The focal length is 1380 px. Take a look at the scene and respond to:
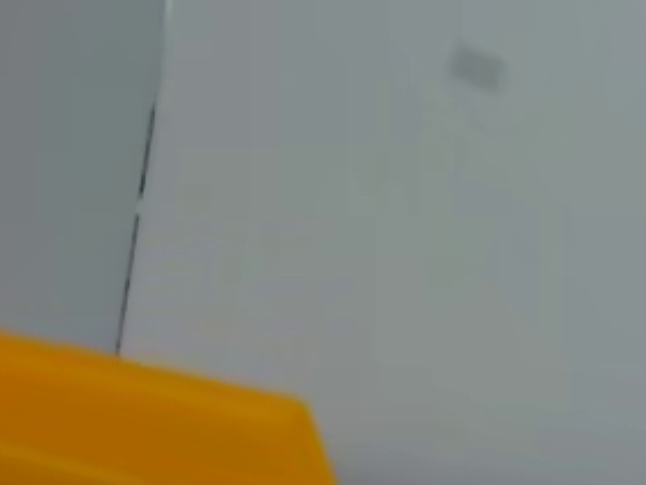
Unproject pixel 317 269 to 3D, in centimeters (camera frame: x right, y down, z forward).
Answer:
(-0.4, 1.7, 85.4)

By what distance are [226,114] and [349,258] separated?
117 millimetres

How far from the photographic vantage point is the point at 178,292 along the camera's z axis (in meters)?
0.870

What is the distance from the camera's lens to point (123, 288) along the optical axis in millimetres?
870

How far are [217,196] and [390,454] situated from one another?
19.0 cm

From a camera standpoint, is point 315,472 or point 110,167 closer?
point 315,472

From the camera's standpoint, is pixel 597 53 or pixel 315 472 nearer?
pixel 315 472

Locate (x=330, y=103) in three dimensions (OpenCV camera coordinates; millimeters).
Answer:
(5, -85, 845)

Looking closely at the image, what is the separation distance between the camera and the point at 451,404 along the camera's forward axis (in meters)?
0.846

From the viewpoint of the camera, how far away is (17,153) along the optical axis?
2.359ft

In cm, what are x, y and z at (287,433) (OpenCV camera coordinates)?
(-1.2, 6.7, 48.9)

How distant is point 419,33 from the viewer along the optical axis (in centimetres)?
83.2

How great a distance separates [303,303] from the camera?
2.812 ft

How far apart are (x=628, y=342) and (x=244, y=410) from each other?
1.287 ft

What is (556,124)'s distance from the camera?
0.823 m

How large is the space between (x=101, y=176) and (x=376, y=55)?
0.596 feet

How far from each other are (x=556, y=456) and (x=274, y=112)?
0.877ft

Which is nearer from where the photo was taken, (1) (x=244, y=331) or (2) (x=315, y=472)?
(2) (x=315, y=472)

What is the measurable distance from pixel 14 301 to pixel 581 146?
1.114 ft

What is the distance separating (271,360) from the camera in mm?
863

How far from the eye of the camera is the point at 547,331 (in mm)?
834
